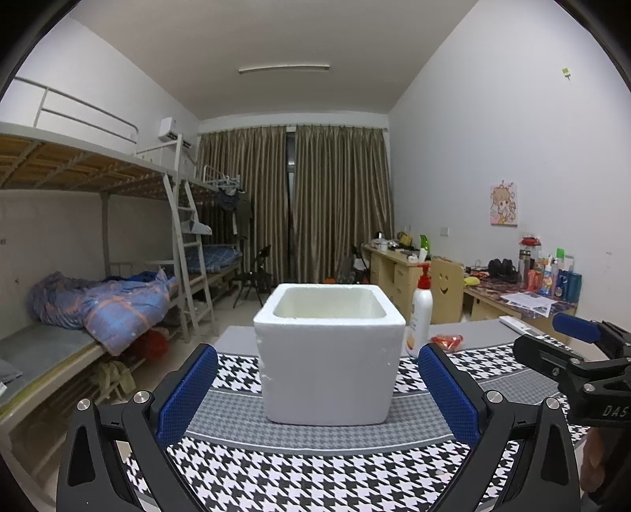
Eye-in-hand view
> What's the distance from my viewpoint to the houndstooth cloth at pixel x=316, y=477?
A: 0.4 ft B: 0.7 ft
B
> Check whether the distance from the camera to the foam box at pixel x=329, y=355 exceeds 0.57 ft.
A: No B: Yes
B
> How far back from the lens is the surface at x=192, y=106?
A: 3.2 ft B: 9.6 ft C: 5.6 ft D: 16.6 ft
B
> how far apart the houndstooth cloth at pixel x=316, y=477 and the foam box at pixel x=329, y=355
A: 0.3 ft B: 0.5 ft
B
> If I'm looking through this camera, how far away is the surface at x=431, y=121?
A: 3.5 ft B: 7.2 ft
B
